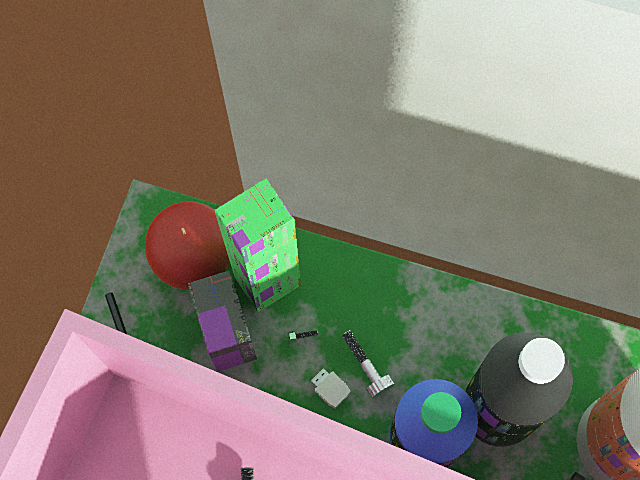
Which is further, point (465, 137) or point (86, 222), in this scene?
point (86, 222)

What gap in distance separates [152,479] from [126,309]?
15.5 cm

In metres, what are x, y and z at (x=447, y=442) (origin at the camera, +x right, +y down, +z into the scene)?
(0.099, 0.157, 0.870)

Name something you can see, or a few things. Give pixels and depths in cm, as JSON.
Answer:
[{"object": "plug", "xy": [330, 388], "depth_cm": 98.1}, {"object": "bottle", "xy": [519, 387], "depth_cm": 81.1}]

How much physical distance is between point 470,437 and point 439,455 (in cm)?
2.9

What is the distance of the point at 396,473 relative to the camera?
0.84 metres

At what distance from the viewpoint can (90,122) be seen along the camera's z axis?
1783 mm

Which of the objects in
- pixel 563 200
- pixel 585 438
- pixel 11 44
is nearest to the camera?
pixel 585 438

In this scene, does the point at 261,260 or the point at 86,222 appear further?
the point at 86,222

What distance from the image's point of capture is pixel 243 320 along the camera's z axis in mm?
930

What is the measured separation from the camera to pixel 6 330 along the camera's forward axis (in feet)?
5.51

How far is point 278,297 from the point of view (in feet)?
3.31

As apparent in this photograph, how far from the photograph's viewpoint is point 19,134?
5.832ft

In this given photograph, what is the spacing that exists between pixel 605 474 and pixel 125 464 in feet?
1.33

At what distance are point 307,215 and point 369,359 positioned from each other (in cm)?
73.9

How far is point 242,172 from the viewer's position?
5.301ft

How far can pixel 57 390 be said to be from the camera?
85.5cm

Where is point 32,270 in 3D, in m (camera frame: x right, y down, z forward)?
(-0.438, 0.046, 1.709)
